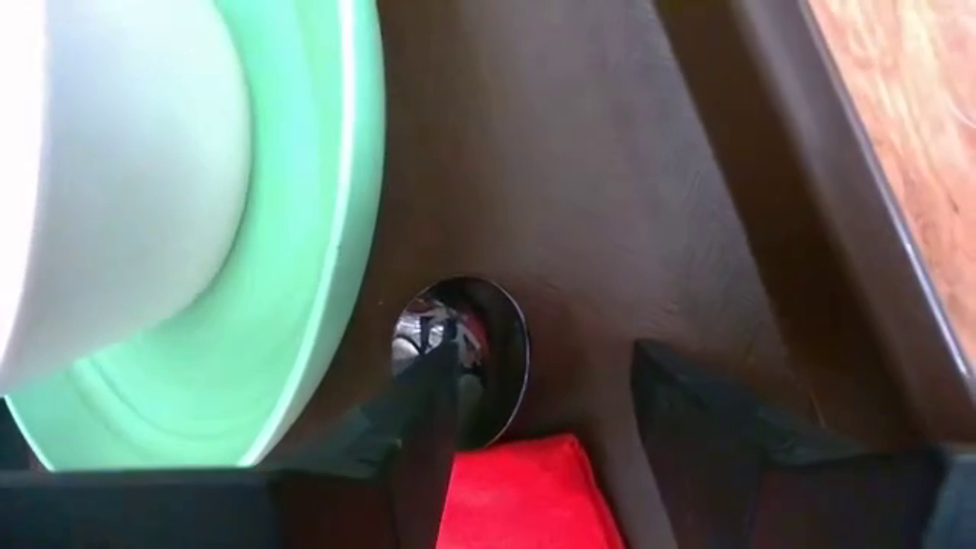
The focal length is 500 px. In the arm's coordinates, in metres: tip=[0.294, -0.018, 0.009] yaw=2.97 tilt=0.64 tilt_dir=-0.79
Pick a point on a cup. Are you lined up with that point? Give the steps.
Cup: at (127, 116)
Spot straight below the gripper: (575, 350)
Gap right in the picture ≈ -0.090 m
Gap up in the picture ≈ 0.056 m
Picture right, in the arm's axes = (cos(yaw), sin(yaw)) = (cos(2.97), sin(2.97)) = (-0.985, 0.171)
Picture up, in the arm's axes = (-sin(yaw), cos(yaw)) = (-0.171, -0.985)
Move = gap right × picture right + gap up × picture up = -0.090 × (-0.985, 0.171) + 0.056 × (-0.171, -0.985) = (0.079, -0.071) m
Goal = tip + move = (0.294, -0.018) + (0.079, -0.071) = (0.373, -0.089) m
Distance to move = √(0.079² + (-0.071)²) = 0.106 m
Lined up (within 0.02 m)? 0.106 ≥ 0.02, so no
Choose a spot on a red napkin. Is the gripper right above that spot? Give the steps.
Red napkin: at (526, 504)
Spot straight below the gripper: (575, 350)
Gap right in the picture ≈ -0.009 m
Gap up in the picture ≈ -0.037 m
Picture right, in the arm's axes = (cos(yaw), sin(yaw)) = (cos(2.97), sin(2.97)) = (-0.985, 0.171)
Picture up, in the arm's axes = (-sin(yaw), cos(yaw)) = (-0.171, -0.985)
Move = gap right × picture right + gap up × picture up = -0.009 × (-0.985, 0.171) + (-0.037) × (-0.171, -0.985) = (0.015, 0.035) m
Goal = tip + move = (0.294, -0.018) + (0.015, 0.035) = (0.309, 0.017) m
Distance to move = √(0.015² + 0.035²) = 0.038 m
Lined up (within 0.02 m)? 0.038 ≥ 0.02, so no
